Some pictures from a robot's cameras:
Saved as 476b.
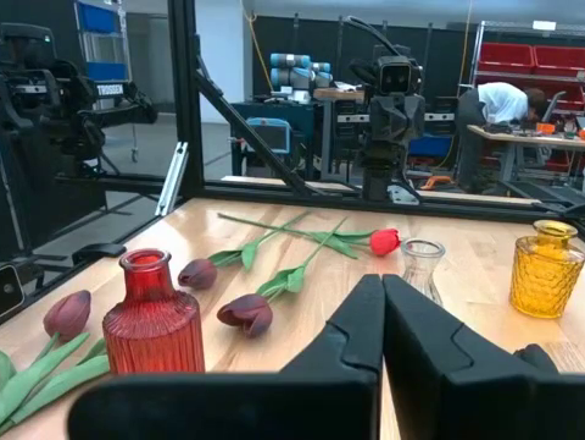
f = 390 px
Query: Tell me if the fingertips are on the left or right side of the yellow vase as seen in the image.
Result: Left
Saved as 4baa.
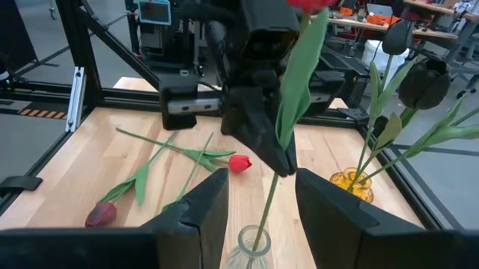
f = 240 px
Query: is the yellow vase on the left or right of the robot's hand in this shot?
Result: Right
